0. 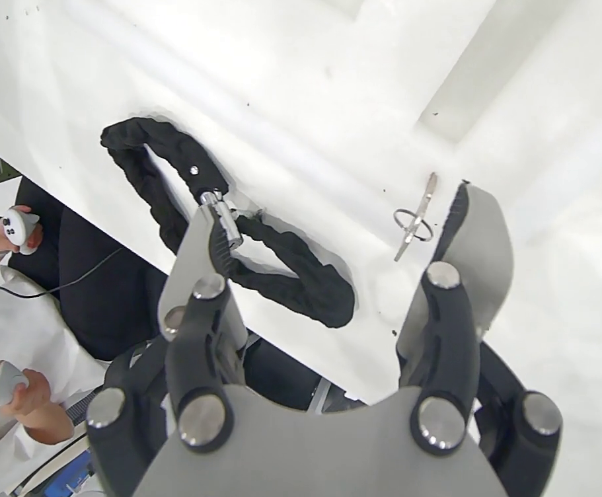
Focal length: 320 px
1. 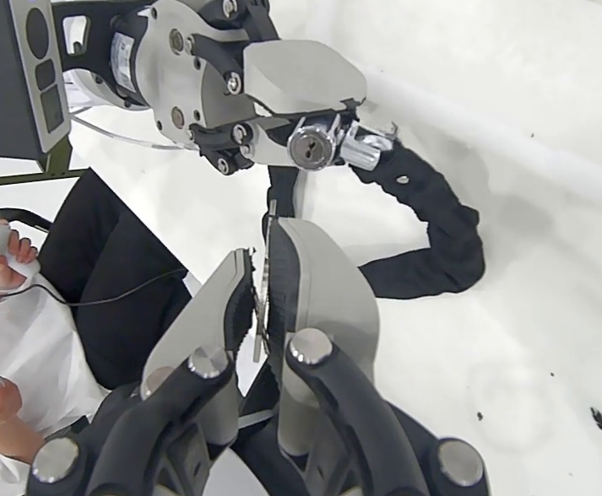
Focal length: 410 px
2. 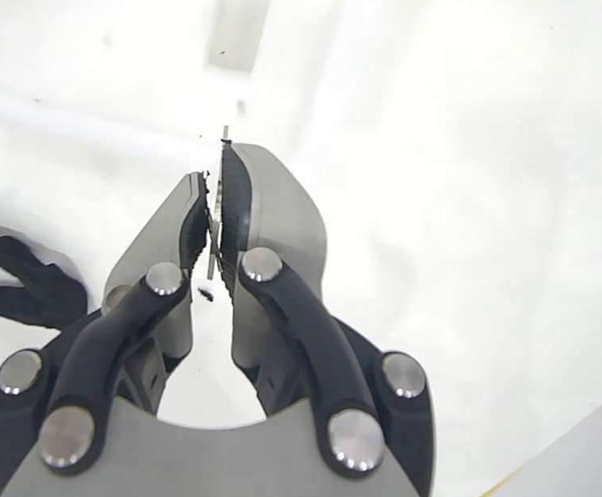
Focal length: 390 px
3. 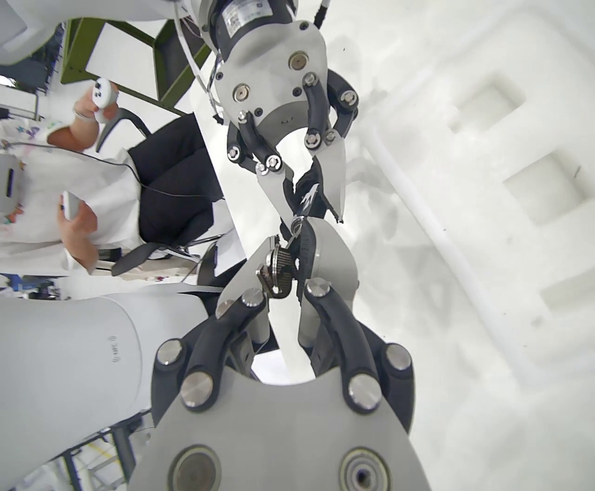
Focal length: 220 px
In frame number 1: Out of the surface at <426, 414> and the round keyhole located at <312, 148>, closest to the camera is the round keyhole located at <312, 148>.
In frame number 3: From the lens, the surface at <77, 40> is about 565 mm away.
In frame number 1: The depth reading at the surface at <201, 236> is 447 mm.
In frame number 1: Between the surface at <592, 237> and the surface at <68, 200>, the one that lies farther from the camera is the surface at <68, 200>.
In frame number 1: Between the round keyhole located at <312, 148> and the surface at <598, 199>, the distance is 140 mm.
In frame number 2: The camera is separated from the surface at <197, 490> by 58 mm.
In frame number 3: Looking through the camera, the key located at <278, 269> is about 108 mm away.
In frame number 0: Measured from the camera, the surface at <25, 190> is 595 mm away.
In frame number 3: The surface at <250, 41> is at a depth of 125 mm.
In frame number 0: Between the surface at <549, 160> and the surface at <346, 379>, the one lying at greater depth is the surface at <346, 379>.
